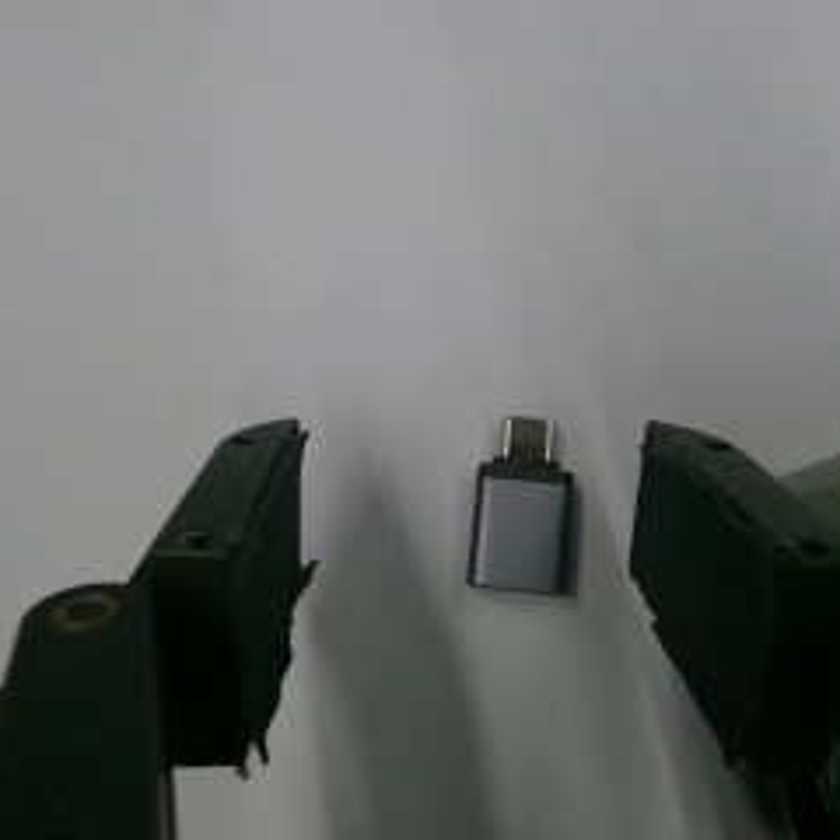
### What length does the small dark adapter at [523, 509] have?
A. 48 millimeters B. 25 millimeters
B.

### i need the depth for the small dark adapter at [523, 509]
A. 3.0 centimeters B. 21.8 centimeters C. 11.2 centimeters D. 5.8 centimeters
C.

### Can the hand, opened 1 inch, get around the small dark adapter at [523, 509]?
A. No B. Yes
B.

